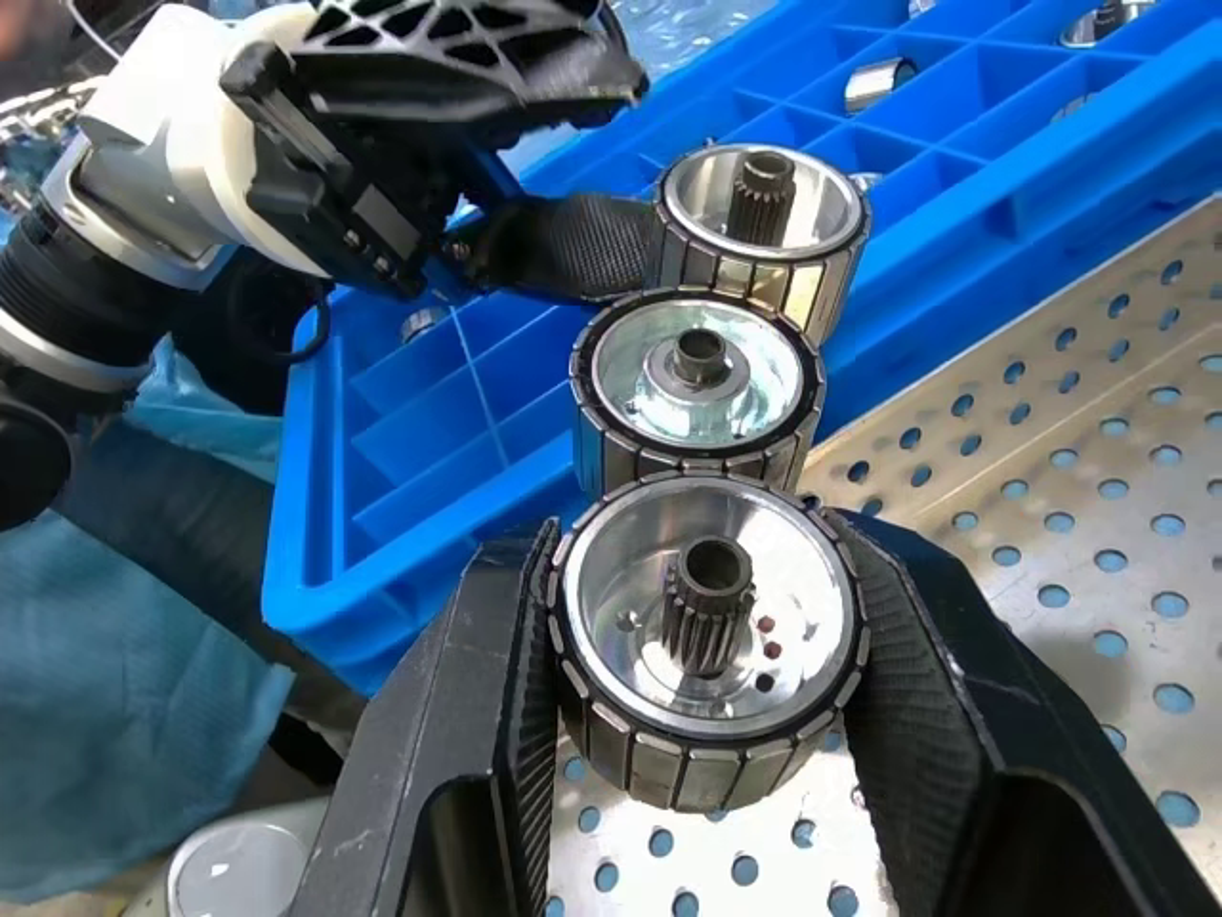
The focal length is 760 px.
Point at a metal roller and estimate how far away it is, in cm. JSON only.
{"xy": [690, 381], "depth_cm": 10.4}
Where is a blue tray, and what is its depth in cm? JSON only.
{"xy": [426, 444], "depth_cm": 29.6}
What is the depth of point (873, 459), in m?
0.181
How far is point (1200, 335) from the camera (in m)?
0.188
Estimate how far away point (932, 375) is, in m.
0.172
